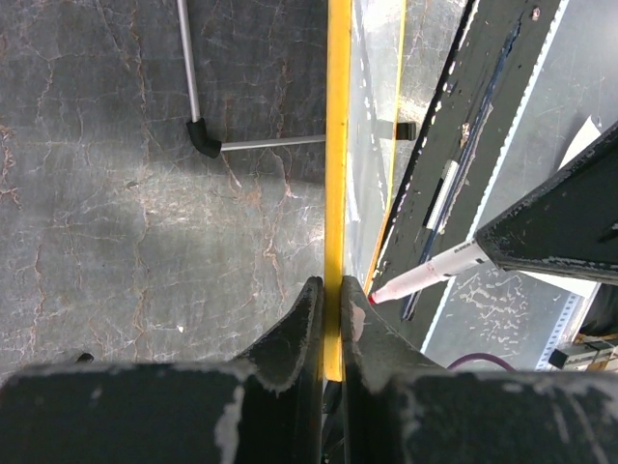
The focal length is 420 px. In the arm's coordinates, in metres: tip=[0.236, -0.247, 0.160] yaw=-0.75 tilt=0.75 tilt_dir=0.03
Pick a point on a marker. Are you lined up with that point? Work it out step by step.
Marker: at (465, 255)
Spot straight below the gripper: (202, 188)
Offset right in the image ≈ 0.043 m
Offset up in the image ≈ 0.008 m, after correcting for the viewing angle (in raw pixels, the point is below the landing spot)
Image right, in the arm's axes = (cos(yaw), sin(yaw)) = (cos(-0.75), sin(-0.75)) = (0.732, -0.682)
Image up, in the arm's axes = (-sin(yaw), cos(yaw)) = (0.682, 0.732)
Move = offset right * image right + offset up * image up = 0.043 * (0.732, -0.682) + 0.008 * (0.682, 0.732) = (0.037, -0.023) m
Target = tip + move = (0.236, -0.247) + (0.037, -0.023) = (0.273, -0.270) m
Distance to move = sqrt(0.037^2 + (-0.023)^2) = 0.044 m
Lined up (within 0.02 m)? 0.044 >= 0.02, so no
